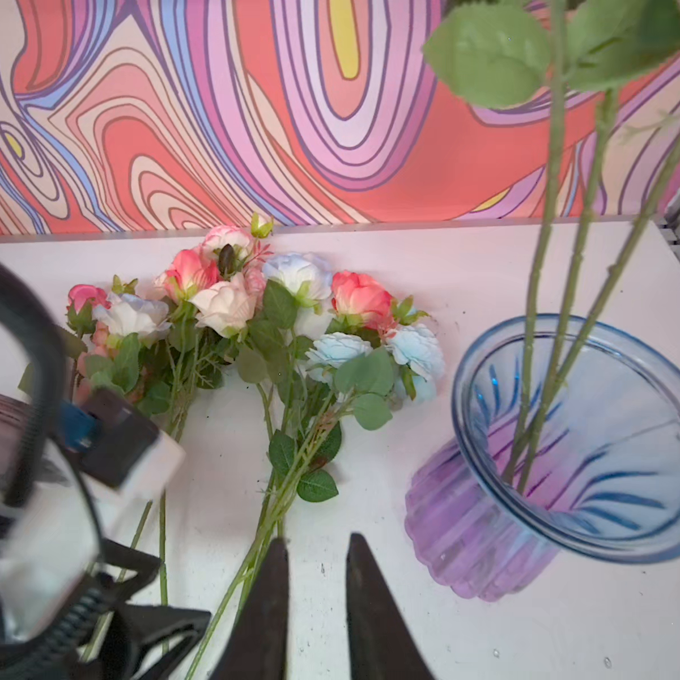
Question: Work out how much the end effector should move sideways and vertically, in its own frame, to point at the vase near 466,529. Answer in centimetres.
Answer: Shift 9.9 centimetres right and 11.8 centimetres down.

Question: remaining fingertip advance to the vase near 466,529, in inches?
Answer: About 3.9 inches along the axis.

